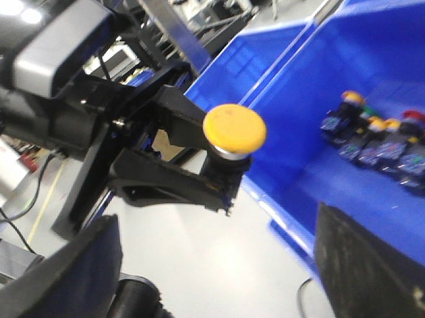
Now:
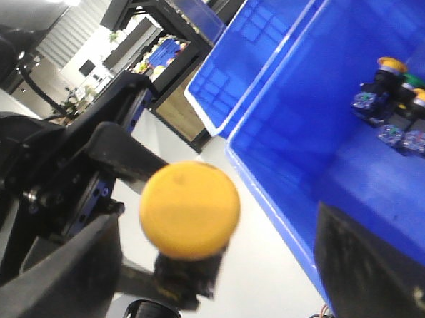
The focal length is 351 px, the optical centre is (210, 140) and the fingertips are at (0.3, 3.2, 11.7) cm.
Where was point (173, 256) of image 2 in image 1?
[227, 151]
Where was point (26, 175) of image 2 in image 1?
[114, 110]
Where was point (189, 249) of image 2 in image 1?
[237, 147]
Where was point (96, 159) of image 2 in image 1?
[162, 106]
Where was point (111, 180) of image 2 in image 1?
[153, 134]
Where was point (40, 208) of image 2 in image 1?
[118, 135]
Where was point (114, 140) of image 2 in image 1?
[173, 96]
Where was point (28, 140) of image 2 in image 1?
[117, 87]
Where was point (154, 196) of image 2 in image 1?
[214, 118]
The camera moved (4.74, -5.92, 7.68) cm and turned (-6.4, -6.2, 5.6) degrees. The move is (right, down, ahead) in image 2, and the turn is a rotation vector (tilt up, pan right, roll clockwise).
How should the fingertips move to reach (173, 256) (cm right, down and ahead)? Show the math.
Match in image 1: (227, 151)
Lens distortion: small
Without the rotation = (227, 151) rotated by (6.4, 6.2, -5.6) degrees = (265, 108)
Shift in y = 108 - 256 = -148 px
Pixels from centre = 108 - 140 = -32 px
Depth = (focal length * move down - pixels from centre * move ahead) / shift = (351 * (-5.92) - (-32) * 7.68) / (-148) = (-2077.92 - (-245.76)) / (-148) = -1832.16 / (-148) = 12.4 cm
Right of the camera = (x - centre x) * depth / focal length = (173 - 210) * 12.4 / 351 = -1.3 cm
Down from the camera = (y - centre y) * depth / focal length = (256 - 140) * 12.4 / 351 = 4.1 cm
Offset = (right, down, depth) - fingertips = (-1.3, 4.1, 12.4) - (0.3, 3.2, 11.7) = (-1.6, 0.9, 0.7) cm
Between the fingers? maybe
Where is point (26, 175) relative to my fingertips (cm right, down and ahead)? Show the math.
Match in image 1: (114, 110)
Lens distortion: small
Without the rotation = (114, 110) rotated by (6.4, 6.2, -5.6) degrees = (148, 79)
Shift in x = 148 - 26 = 122 px
Pixels from centre = 148 - 210 = -62 px
Depth = (focal length * move right - pixels from centre * move ahead) / shift = (351 * 4.74 - (-62) * 7.68) / 122 = (1663.74 - (-476.16)) / 122 = 2139.9 / 122 = 17.5 cm
Right of the camera = (x - centre x) * depth / focal length = (26 - 210) * 17.5 / 351 = -9.2 cm
Down from the camera = (y - centre y) * depth / focal length = (175 - 140) * 17.5 / 351 = 1.7 cm
Offset = (right, down, depth) - fingertips = (-9.2, 1.7, 17.5) - (0.3, 3.2, 11.7) = (-9.5, -1.5, 5.8) cm
Between the fingers? no
